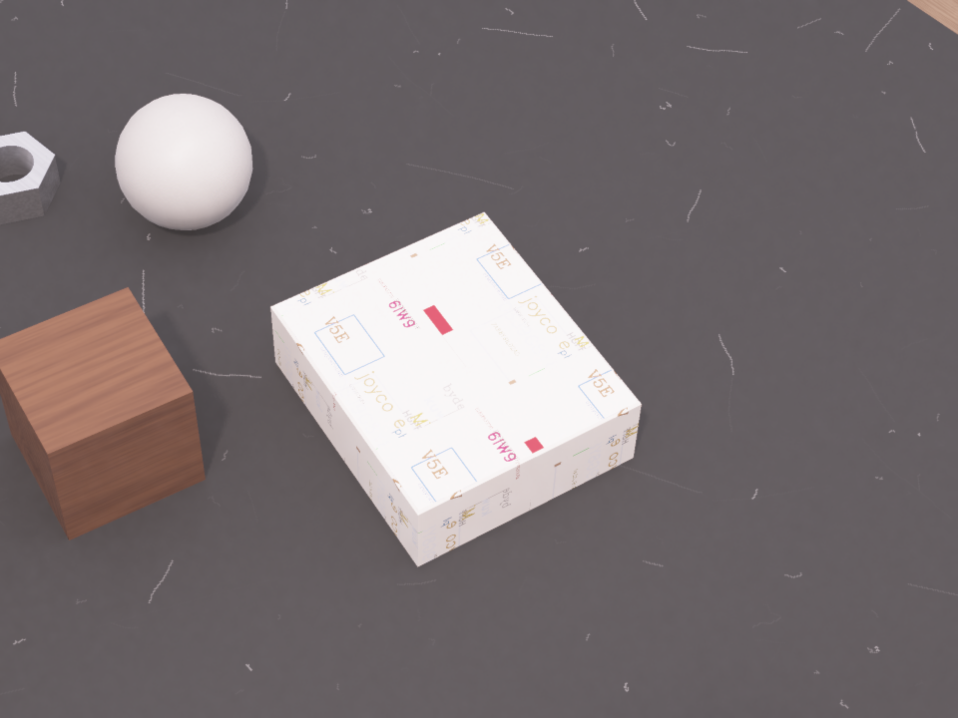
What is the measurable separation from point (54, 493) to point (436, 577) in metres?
0.109

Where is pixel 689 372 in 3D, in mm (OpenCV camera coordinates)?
(64, 4, 615)

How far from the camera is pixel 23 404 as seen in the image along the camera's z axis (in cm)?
54.9

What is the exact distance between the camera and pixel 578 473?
0.582 m

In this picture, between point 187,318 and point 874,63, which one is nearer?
point 187,318

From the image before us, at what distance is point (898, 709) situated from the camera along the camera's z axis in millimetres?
547

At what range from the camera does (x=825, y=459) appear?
23.50 inches

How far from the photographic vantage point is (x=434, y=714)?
542 mm

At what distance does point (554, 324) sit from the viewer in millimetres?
589

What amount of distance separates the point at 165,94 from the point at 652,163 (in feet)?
0.546

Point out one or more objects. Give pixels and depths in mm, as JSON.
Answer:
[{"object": "block", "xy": [100, 412], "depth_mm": 548}]

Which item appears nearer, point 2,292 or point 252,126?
point 2,292

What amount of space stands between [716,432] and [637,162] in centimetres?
11.2

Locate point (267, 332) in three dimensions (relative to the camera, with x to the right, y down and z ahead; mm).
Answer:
(-65, -8, 621)

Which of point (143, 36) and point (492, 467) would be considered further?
point (143, 36)

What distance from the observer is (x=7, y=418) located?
0.587m

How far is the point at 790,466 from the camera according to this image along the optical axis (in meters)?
0.595

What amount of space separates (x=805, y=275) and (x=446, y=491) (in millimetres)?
156
